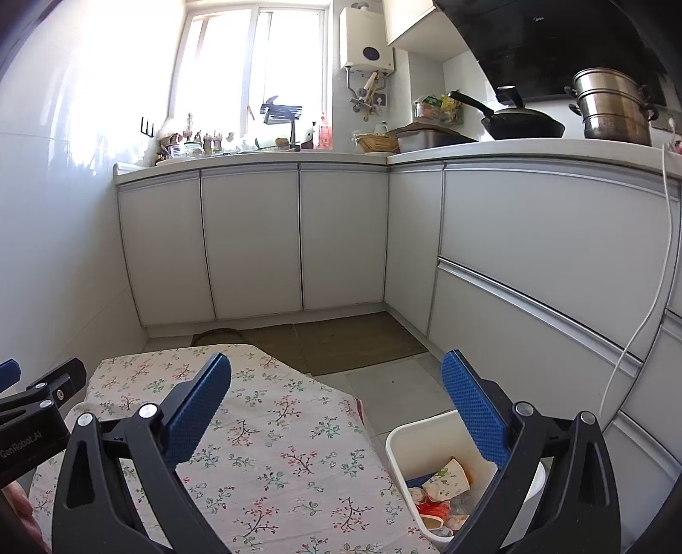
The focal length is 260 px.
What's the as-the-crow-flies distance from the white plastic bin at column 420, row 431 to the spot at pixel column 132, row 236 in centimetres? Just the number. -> 118.9
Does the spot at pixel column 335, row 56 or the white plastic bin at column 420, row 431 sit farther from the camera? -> spot at pixel column 335, row 56
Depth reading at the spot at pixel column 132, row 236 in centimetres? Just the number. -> 85.1
